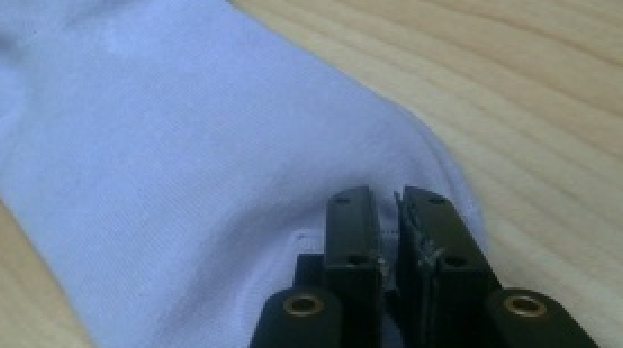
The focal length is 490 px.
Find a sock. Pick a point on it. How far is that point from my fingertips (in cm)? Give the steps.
Where the fingertips would meet: pixel (374, 246), depth ≈ 11.2 cm
Sock: pixel (167, 135), depth ≈ 11.5 cm
Forward = object depth − fingertip depth = 11.5 − 11.2 = 0.3 cm
Right of the fingertips ≈ -4.9 cm
Down from the fingertips ≈ -2.6 cm
Total distance = √(forward² + right² + down²) = √(0.3² + (-4.9)² + (-2.6)²) = 5.6 cm
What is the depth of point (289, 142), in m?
0.107
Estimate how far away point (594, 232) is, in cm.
11.1
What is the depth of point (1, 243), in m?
0.133
